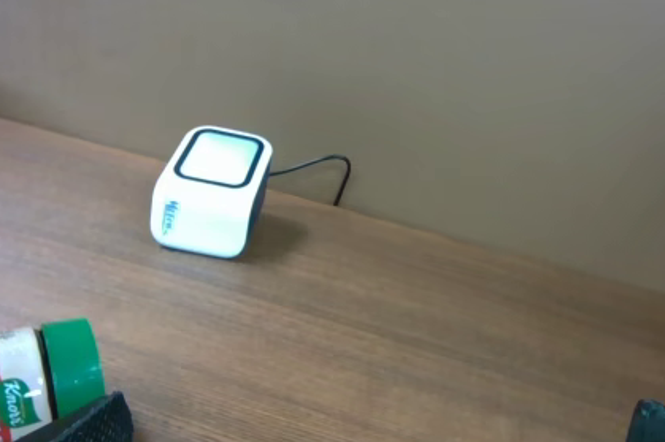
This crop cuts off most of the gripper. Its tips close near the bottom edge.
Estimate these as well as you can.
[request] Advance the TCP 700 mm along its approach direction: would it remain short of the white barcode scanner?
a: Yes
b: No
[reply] b: No
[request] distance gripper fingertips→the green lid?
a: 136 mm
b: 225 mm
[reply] b: 225 mm
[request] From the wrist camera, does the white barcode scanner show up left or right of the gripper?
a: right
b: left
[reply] b: left
